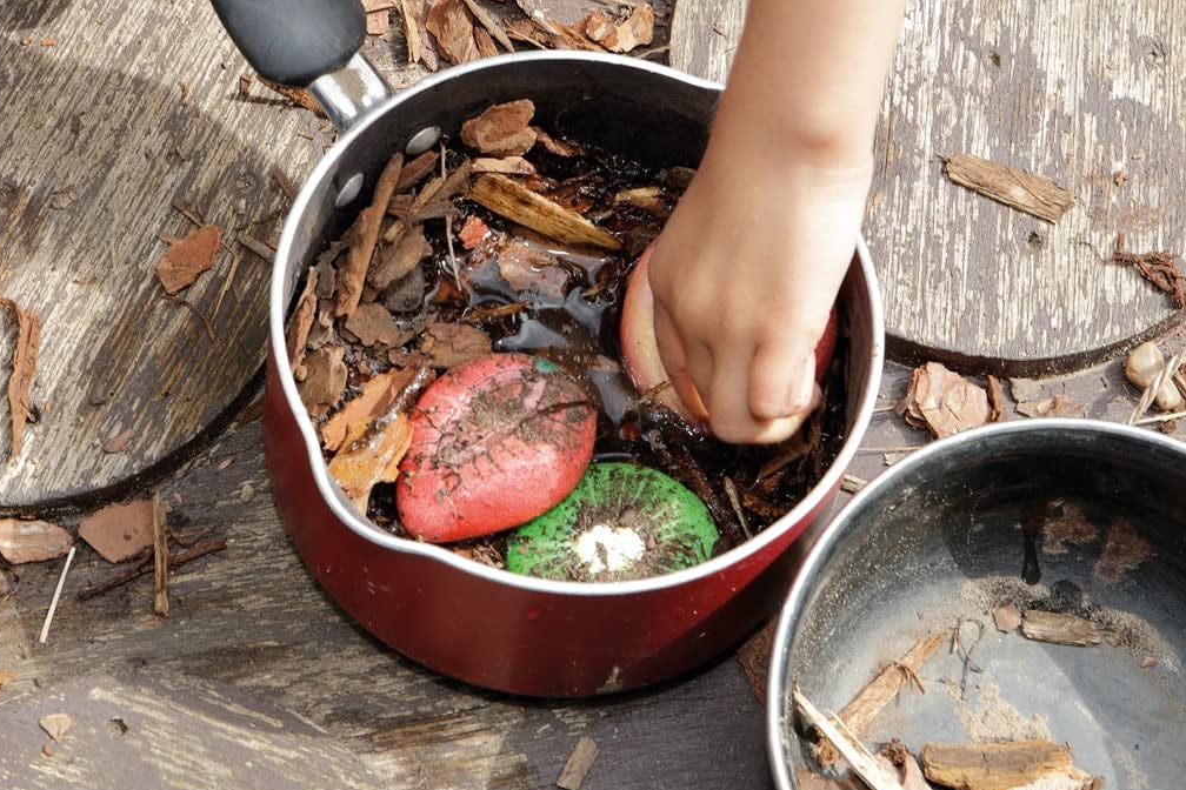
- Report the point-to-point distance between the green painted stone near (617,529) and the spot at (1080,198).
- 17.5 centimetres
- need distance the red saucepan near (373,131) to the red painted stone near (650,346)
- 9.7 centimetres
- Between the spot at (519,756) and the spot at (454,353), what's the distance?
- 11.6 centimetres
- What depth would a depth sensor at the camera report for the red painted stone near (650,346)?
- 70.7 centimetres
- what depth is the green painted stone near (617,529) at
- 69.9 centimetres
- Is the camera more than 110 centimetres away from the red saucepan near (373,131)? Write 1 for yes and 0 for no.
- 0
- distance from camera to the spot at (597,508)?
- 70.3 centimetres
